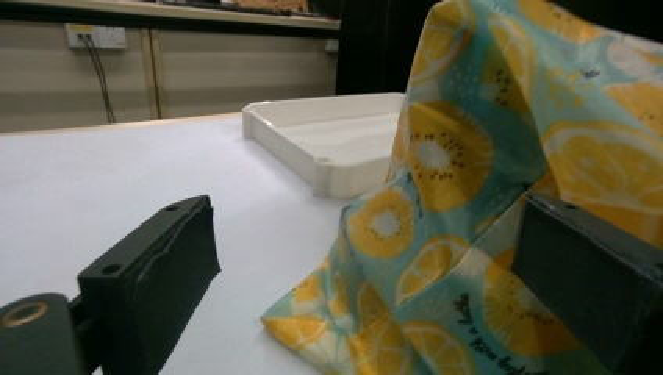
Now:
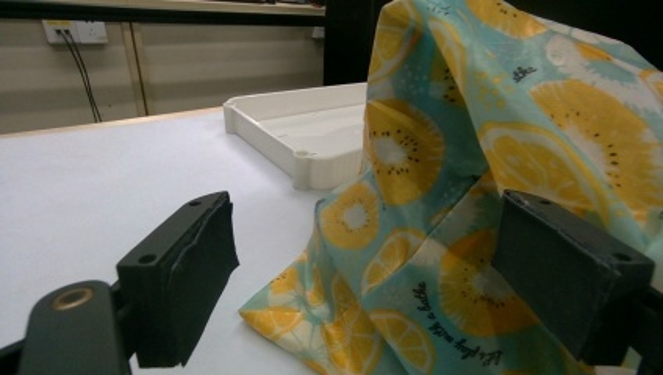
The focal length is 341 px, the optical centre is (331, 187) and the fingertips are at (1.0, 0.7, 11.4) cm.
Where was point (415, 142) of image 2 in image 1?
[460, 147]
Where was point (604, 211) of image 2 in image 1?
out of view
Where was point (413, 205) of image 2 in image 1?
[456, 212]
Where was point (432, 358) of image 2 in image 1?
out of view
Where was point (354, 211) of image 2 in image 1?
[384, 218]
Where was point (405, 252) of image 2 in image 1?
[447, 261]
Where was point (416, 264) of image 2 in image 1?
[459, 274]
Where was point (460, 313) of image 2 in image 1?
[505, 328]
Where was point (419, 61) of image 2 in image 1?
[470, 62]
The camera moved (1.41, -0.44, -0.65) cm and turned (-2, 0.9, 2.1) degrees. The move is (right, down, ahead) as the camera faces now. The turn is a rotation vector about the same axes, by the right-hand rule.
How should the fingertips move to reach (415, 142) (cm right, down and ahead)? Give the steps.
Match in image 1: (460, 147)
Lens distortion: small
With the camera's turn undone = (460, 147) rotated by (2, -0.9, -2.1) degrees = (453, 131)
Shift in x = 453 − 415 = 38 px
Pixels from centre = 453 − 331 = 122 px
Depth = (focal length × move right − pixels from centre × move ahead) ÷ shift = (341 × 1.41 − 122 × (-0.65)) ÷ 38 = (480.81 − (-79.3)) ÷ 38 = 560.11 ÷ 38 = 14.7 cm
Right of the camera = (x − centre x) × depth ÷ focal length = (415 − 331) × 14.7 ÷ 341 = 3.6 cm
Down from the camera = (y − centre y) × depth ÷ focal length = (142 − 187) × 14.7 ÷ 341 = -1.9 cm
Offset = (right, down, depth) − fingertips = (3.6, -1.9, 14.7) − (1.0, 0.7, 11.4) = (2.6, -2.6, 3.3) cm
Between the fingers? no
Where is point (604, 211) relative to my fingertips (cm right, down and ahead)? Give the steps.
Match in image 1: out of view, so can't triangulate
Estimated depth ≈ 8.3 cm
Right of the camera = (x − centre x) × depth ÷ focal length = (604 − 331) × 8.3 ÷ 341 = 6.6 cm
Down from the camera = (y − centre y) × depth ÷ focal length = (211 − 187) × 8.3 ÷ 341 = 0.6 cm
Offset = (right, down, depth) − fingertips = (6.6, 0.6, 8.3) − (1.0, 0.7, 11.4) = (5.6, -0.1, -3.1) cm
Between the fingers? no
